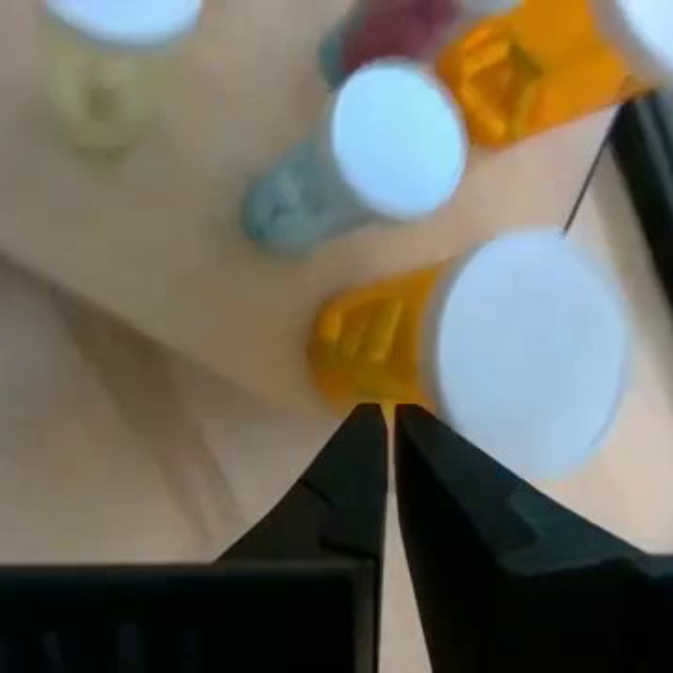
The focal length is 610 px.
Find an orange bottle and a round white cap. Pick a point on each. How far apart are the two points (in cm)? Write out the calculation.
Orange bottle: at (563, 57), depth ≈ 14.4 cm
Round white cap: at (397, 131), depth ≈ 10.2 cm
Difference in the image plane ≈ 5.4 cm
Depth difference = 14.4 − 10.2 = 4.2 cm
Straight-line distance = √(difference in the image plane² + depth difference²) = √(5.4² + 4.2²) = 6.8 cm
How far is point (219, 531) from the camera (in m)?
0.192
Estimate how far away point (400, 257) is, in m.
0.172
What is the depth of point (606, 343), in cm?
11.6
